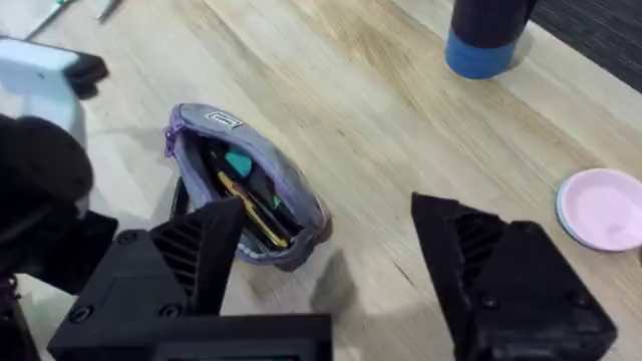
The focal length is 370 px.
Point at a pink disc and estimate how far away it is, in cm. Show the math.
Pixel: (600, 194)
Opposite edges: (599, 168), (599, 249)
Span in pixels = 249 - 168 = 81 px
Physical span ≈ 7.8 cm
Depth = focal length * physical span / span in pixels = 370 * 7.8 / 81 = 35.6 cm
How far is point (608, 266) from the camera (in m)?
0.344
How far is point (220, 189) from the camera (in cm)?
39.8
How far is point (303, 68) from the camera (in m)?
0.479
